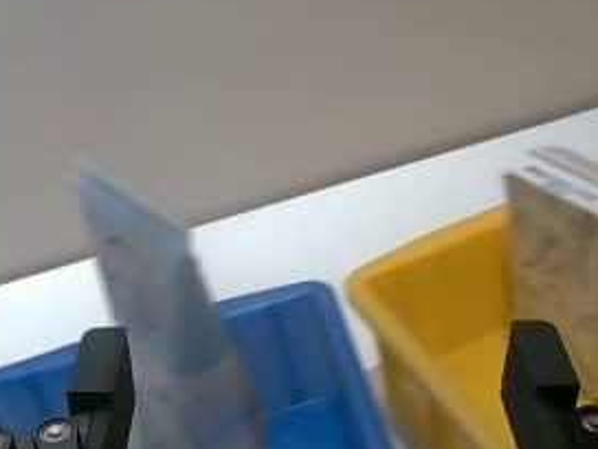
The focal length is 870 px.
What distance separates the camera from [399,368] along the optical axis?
390 millimetres

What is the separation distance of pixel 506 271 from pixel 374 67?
20.7 cm

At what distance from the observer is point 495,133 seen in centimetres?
65.0

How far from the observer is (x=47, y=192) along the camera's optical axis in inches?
21.88

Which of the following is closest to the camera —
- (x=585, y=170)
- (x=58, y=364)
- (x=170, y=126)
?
(x=585, y=170)

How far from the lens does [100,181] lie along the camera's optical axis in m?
0.31

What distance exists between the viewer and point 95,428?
0.515 feet

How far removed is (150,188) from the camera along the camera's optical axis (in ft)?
1.89

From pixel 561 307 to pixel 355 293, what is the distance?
0.310ft

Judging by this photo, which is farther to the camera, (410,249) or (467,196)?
(467,196)

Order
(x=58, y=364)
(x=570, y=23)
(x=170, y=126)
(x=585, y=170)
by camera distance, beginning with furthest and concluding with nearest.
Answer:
(x=570, y=23)
(x=170, y=126)
(x=58, y=364)
(x=585, y=170)

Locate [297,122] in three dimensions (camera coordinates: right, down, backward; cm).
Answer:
(-0.1, -6.9, -59.0)

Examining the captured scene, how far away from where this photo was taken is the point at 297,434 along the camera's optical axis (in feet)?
1.35

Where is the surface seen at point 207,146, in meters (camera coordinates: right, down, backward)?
(-0.061, -0.052, -0.577)

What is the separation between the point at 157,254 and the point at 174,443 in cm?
7.4

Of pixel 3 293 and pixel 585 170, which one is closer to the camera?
pixel 585 170

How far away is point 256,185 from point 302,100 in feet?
0.22

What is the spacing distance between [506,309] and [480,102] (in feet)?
0.75

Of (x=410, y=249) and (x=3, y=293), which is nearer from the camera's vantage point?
(x=410, y=249)

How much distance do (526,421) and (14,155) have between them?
43.9cm

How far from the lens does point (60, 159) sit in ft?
1.80

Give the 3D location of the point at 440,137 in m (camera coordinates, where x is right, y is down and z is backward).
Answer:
(0.103, -0.063, -0.635)

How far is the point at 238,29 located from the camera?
54.6 cm
